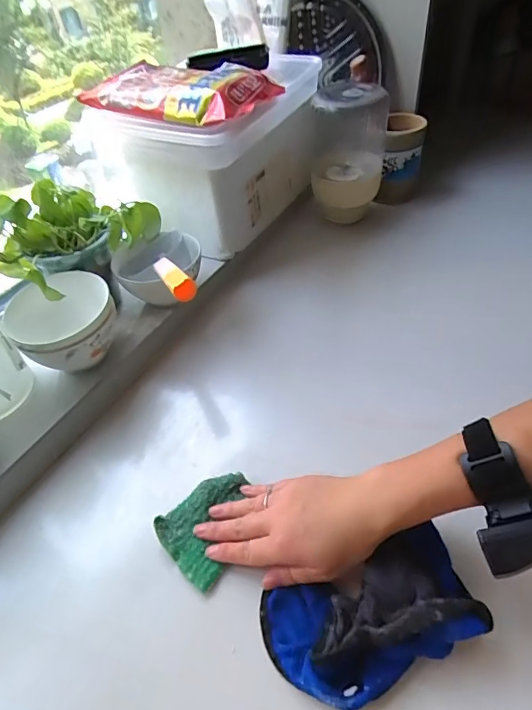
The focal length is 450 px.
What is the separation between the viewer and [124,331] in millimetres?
568

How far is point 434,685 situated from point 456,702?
0.016 metres

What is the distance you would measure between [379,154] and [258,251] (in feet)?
0.814

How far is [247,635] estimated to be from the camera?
361 millimetres

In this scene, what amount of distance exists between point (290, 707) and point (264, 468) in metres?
0.482

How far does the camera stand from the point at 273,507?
1.252 ft

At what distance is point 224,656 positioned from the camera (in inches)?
14.01

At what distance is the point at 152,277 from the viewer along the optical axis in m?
0.533

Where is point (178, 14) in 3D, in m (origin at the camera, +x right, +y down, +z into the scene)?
(-0.165, -0.641, 0.851)

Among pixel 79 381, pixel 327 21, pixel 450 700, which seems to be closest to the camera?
pixel 450 700

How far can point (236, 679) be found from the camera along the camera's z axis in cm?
34.6

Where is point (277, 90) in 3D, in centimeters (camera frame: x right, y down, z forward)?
(1.3, -30.0, 51.1)

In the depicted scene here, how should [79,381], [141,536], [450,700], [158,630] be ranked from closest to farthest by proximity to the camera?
[450,700] → [158,630] → [141,536] → [79,381]

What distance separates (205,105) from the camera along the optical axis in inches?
19.17

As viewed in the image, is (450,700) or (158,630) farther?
(158,630)

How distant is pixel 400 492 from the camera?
1.085 ft

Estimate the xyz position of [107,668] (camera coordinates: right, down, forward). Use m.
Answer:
(-0.129, 0.255, 0.368)

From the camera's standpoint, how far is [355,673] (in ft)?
1.056

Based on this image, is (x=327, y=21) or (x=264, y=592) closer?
(x=264, y=592)

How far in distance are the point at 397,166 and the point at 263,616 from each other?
0.690 metres

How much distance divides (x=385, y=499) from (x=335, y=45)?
2.378 feet

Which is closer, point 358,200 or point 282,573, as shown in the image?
point 282,573

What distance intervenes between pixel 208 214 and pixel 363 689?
52.5 cm
